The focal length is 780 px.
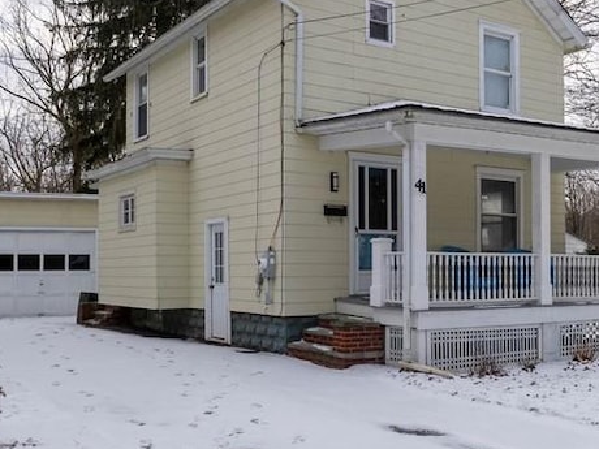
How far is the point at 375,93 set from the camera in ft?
42.3

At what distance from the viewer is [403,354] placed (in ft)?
33.9

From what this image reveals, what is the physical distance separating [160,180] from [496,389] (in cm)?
838

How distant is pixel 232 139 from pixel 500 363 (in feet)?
19.6

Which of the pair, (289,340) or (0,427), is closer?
(0,427)

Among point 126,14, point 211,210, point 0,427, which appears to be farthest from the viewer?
point 126,14

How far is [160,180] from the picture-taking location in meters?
15.0

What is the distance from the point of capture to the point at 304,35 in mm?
12140

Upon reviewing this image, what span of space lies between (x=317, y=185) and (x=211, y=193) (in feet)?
9.49

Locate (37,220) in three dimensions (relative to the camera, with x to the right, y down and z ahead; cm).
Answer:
(-668, -8, 2133)

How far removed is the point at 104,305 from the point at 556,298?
10.4 metres

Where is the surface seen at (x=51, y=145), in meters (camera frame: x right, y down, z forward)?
(-9.85, -3.17, 33.34)

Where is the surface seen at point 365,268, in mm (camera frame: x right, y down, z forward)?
(1075, 716, 12516)

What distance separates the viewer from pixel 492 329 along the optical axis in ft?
34.8

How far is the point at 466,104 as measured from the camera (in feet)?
45.1

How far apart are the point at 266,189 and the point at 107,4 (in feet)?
47.2

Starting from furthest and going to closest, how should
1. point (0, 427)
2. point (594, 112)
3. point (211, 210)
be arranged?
point (594, 112) → point (211, 210) → point (0, 427)

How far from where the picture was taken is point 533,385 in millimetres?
8908

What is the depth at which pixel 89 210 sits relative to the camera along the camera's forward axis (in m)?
21.8

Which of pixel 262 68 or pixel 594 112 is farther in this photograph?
pixel 594 112

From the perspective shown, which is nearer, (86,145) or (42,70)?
(86,145)

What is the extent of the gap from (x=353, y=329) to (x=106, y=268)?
8.75 meters

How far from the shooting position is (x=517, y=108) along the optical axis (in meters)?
14.2
